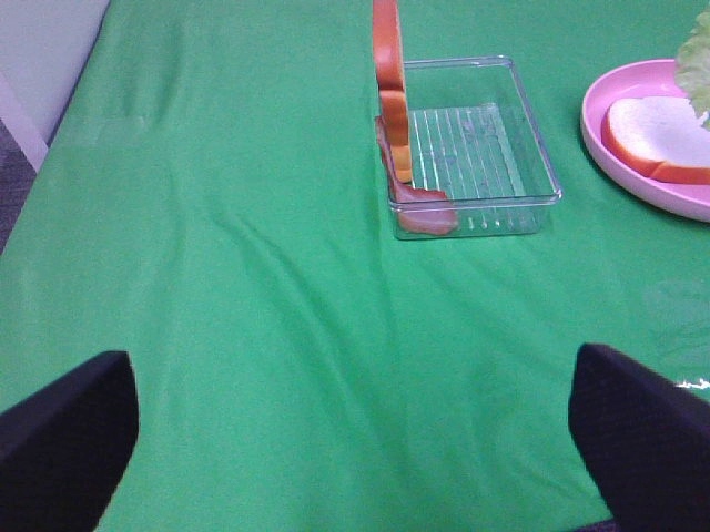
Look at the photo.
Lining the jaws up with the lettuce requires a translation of 25.4 cm right and 5.7 cm up.
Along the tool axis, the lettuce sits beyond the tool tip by 32.0 cm.
